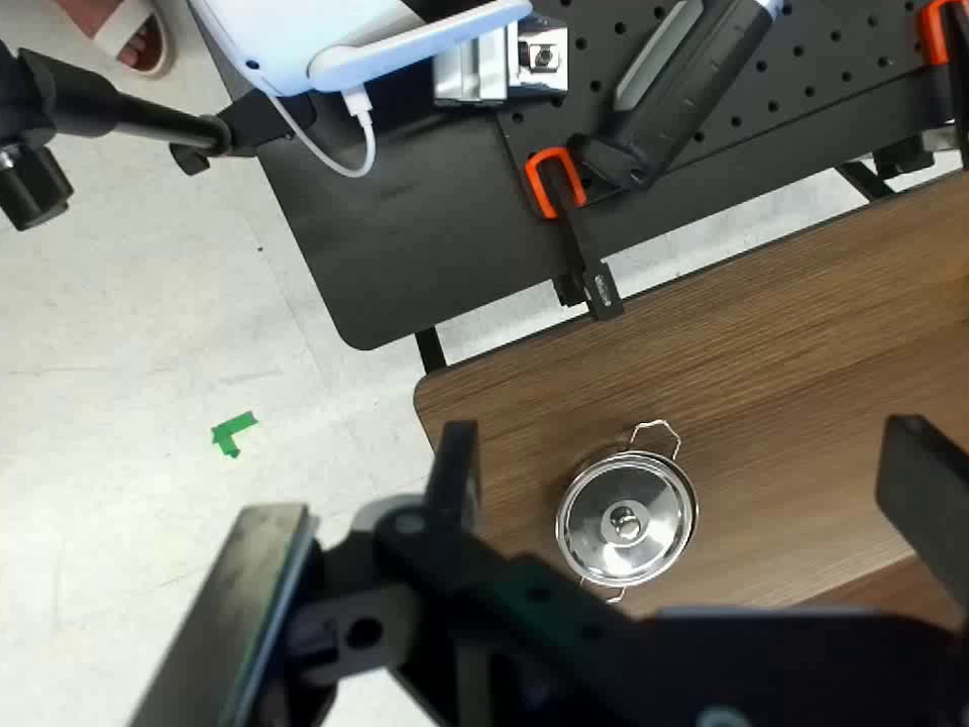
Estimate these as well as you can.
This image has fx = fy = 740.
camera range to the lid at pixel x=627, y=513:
53 centimetres.
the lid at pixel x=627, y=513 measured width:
10 centimetres.
